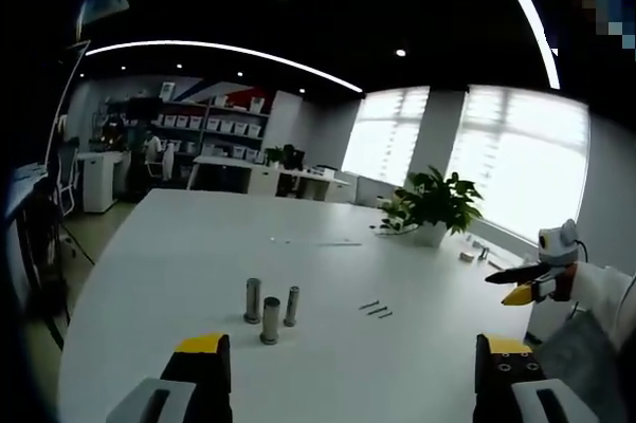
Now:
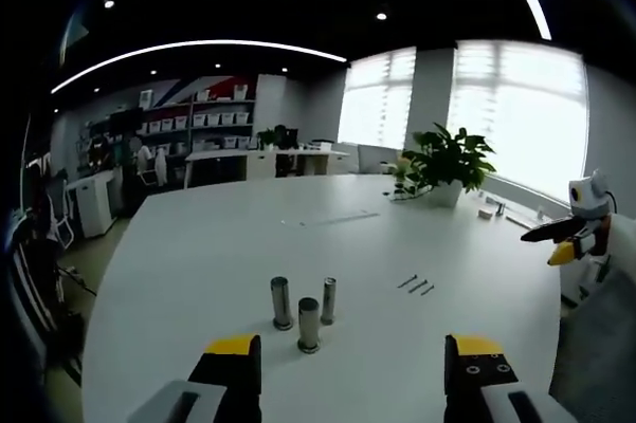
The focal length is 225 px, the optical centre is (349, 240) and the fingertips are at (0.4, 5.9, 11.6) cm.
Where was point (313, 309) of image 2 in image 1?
[275, 306]
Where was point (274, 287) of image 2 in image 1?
[248, 287]
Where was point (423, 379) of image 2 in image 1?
[368, 389]
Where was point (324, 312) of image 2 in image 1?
[287, 316]
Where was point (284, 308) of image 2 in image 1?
[254, 305]
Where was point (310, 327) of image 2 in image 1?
[271, 321]
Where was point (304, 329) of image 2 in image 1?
[266, 323]
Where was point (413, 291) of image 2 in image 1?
[371, 314]
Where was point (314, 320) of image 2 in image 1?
[275, 317]
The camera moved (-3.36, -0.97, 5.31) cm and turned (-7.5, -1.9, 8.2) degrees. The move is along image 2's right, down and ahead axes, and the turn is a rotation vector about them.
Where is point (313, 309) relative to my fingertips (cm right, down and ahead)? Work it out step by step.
Match in image 1: (275, 306)
Lens distortion: too large to triangulate
Depth ~ 20.0 cm
Right of the camera ~ -3.3 cm
Down from the camera ~ 6.4 cm
Offset = (right, down, depth) - fingertips = (-3.3, 6.4, 20.0) - (0.4, 5.9, 11.6) = (-3.7, 0.5, 8.4) cm
Between the fingers? no
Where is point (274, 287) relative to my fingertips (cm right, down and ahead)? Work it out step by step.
Match in image 1: (248, 287)
Lens distortion: too large to triangulate
Depth ~ 22.2 cm
Right of the camera ~ -7.8 cm
Down from the camera ~ 4.9 cm
Offset = (right, down, depth) - fingertips = (-7.8, 4.9, 22.2) - (0.4, 5.9, 11.6) = (-8.2, -1.0, 10.6) cm
Between the fingers? no
